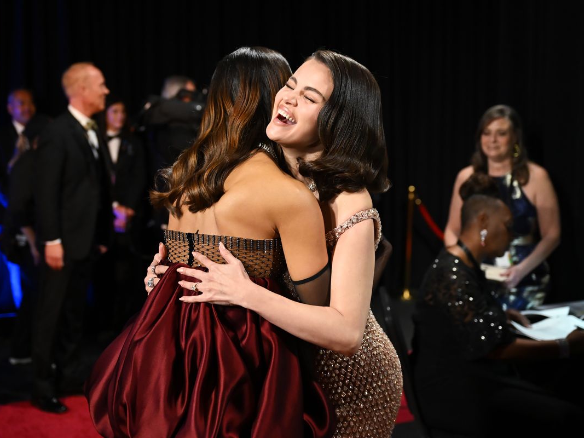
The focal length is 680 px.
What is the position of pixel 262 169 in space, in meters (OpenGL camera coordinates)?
(-0.06, 0.11, -1.48)

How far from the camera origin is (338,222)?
1533 mm

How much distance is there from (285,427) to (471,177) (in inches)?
126

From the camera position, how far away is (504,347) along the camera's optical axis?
2.60 m

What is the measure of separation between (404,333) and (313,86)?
3.73 metres

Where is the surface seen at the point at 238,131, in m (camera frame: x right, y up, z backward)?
(-0.12, 0.20, -1.54)

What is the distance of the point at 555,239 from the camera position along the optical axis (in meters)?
4.00

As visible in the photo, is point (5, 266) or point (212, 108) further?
point (5, 266)

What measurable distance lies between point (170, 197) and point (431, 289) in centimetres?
147

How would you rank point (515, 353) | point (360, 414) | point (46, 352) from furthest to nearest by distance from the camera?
1. point (46, 352)
2. point (515, 353)
3. point (360, 414)

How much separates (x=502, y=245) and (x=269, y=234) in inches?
65.4

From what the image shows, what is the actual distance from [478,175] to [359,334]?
3.00 m

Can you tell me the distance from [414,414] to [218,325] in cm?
154

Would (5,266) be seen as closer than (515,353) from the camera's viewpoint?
No

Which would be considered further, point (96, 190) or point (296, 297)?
point (96, 190)

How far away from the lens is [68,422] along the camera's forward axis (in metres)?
3.33

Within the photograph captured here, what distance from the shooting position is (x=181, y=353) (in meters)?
1.41

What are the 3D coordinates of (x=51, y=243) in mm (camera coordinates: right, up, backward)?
(-1251, -127, -3524)

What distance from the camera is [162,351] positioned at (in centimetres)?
139

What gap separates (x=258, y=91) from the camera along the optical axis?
5.21ft

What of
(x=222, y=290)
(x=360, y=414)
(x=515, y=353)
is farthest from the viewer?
(x=515, y=353)

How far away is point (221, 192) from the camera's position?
1.47 meters

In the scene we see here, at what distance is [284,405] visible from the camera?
1371 mm
